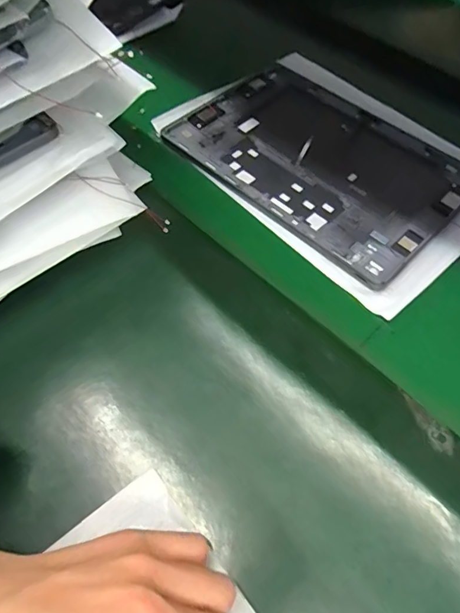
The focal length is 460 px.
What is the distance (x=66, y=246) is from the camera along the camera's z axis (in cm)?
32.6

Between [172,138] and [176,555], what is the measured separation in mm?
352

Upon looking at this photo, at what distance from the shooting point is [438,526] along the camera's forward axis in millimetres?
258

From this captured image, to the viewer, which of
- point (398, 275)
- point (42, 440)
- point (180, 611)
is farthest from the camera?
point (398, 275)

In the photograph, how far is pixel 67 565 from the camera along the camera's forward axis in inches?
8.27

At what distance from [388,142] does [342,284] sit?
175 mm

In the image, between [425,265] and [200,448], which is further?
[425,265]

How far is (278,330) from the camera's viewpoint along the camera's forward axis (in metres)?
0.33

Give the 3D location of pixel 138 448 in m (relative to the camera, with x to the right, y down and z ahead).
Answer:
(-0.056, 0.088, 0.290)

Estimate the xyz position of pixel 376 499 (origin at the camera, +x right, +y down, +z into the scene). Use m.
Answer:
(0.085, 0.112, 0.267)

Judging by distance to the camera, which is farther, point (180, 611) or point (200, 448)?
point (200, 448)

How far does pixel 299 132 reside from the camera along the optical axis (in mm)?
441

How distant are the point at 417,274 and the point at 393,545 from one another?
0.19 m

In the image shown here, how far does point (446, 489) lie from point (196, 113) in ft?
1.26

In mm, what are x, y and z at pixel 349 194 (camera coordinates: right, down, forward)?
(105, -98, 398)

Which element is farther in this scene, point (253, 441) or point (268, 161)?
point (268, 161)

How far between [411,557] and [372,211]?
0.26m

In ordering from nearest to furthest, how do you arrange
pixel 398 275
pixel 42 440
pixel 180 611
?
1. pixel 180 611
2. pixel 42 440
3. pixel 398 275

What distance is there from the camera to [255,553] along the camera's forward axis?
260 mm

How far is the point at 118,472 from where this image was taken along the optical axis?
0.932 ft

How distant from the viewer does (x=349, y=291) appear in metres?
0.35

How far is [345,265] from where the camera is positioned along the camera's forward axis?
14.09 inches

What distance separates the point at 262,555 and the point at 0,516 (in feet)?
0.49
